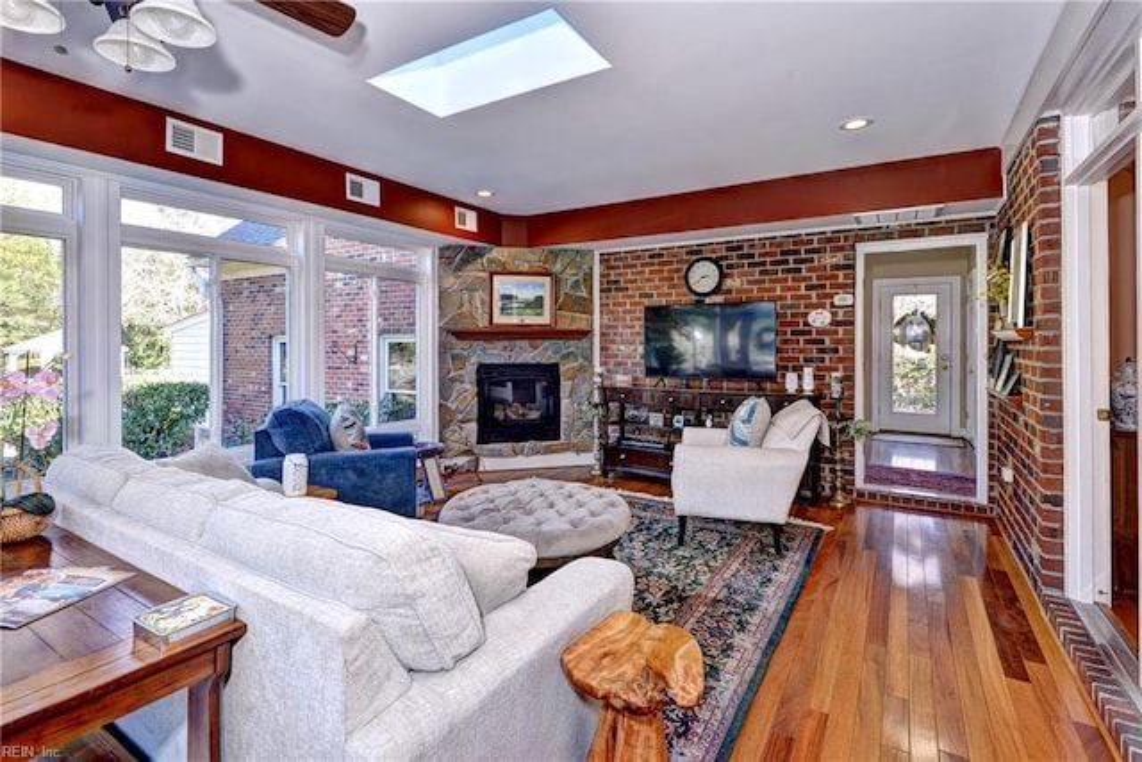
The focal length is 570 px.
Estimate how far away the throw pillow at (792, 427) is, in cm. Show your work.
Opposite edges: (762, 444), (830, 444)
Actual size ≈ 40.8 cm
Size in the image = 830 - 762 = 68 px
Distance = focal length × actual size / size in the image = 570 × 40.8 / 68 = 342.0 cm
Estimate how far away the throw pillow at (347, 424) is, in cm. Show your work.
Opposite edges: (345, 402), (345, 451)
Actual size ≈ 31.6 cm
Size in the image = 451 - 402 = 49 px
Distance = focal length × actual size / size in the image = 570 × 31.6 / 49 = 367.6 cm
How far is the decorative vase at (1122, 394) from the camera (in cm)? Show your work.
Opposite edges: (1126, 357), (1126, 431)
Actual size ≈ 31.4 cm
Size in the image = 431 - 357 = 74 px
Distance = focal length × actual size / size in the image = 570 × 31.4 / 74 = 241.9 cm
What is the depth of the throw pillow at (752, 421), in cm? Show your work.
Opposite edges: (751, 396), (751, 447)
Actual size ≈ 31.0 cm
Size in the image = 447 - 396 = 51 px
Distance = focal length × actual size / size in the image = 570 × 31.0 / 51 = 346.5 cm
